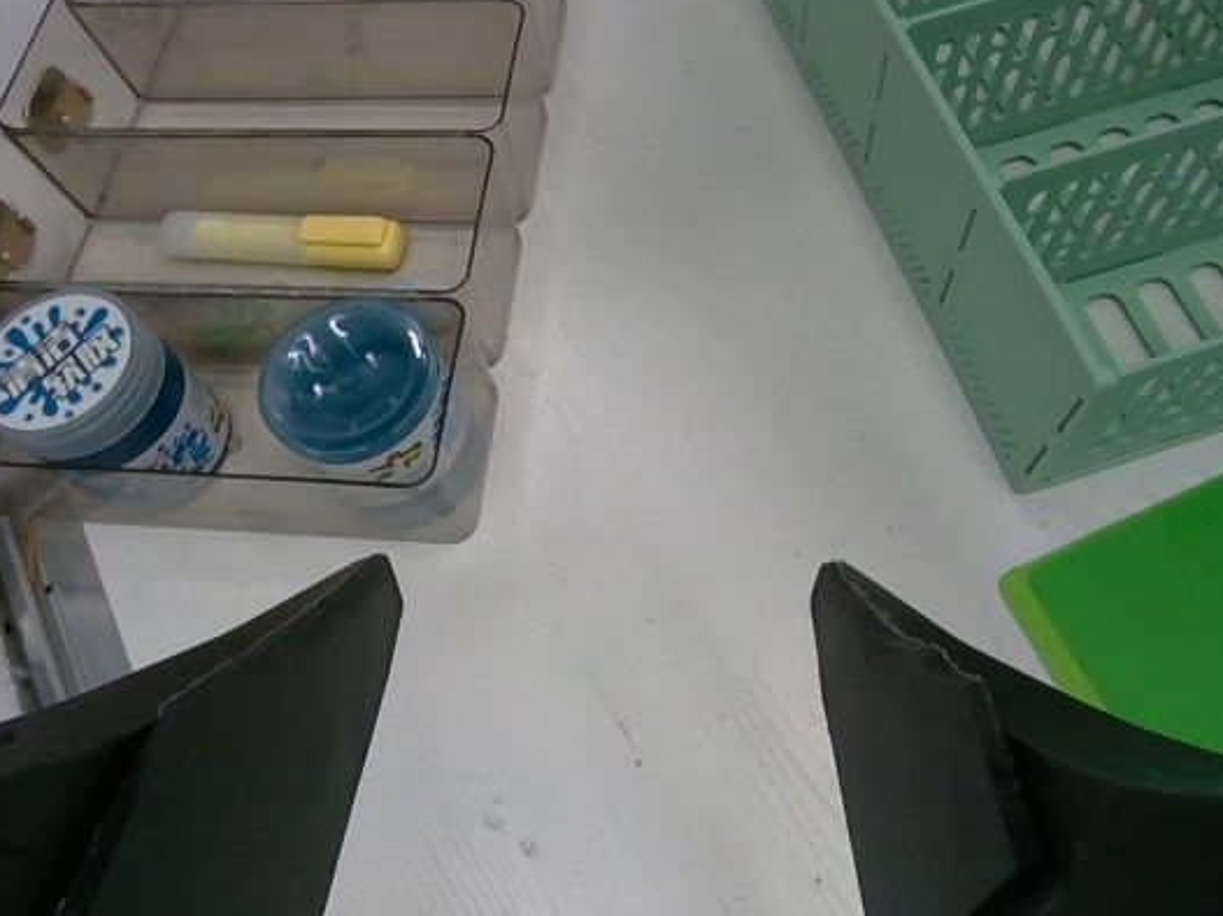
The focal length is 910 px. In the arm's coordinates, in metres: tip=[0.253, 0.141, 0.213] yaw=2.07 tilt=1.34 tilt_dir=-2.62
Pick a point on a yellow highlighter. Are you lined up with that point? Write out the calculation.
Yellow highlighter: at (261, 238)
Spot straight below the gripper: (659, 767)
Offset right in the image ≈ -0.183 m
Offset up in the image ≈ 0.232 m
Image right, in the arm's axes = (cos(yaw), sin(yaw)) = (cos(2.07), sin(2.07)) = (-0.479, 0.878)
Image up, in the arm's axes = (-sin(yaw), cos(yaw)) = (-0.878, -0.479)
Move = offset right × image right + offset up × image up = -0.183 × (-0.479, 0.878) + 0.232 × (-0.878, -0.479) = (-0.116, -0.272) m
New position = tip + move = (0.253, 0.141) + (-0.116, -0.272) = (0.137, -0.131) m
Distance to move = √((-0.116)² + (-0.272)²) = 0.296 m
Lined up (within 0.02 m)? 0.296 ≥ 0.02, so no
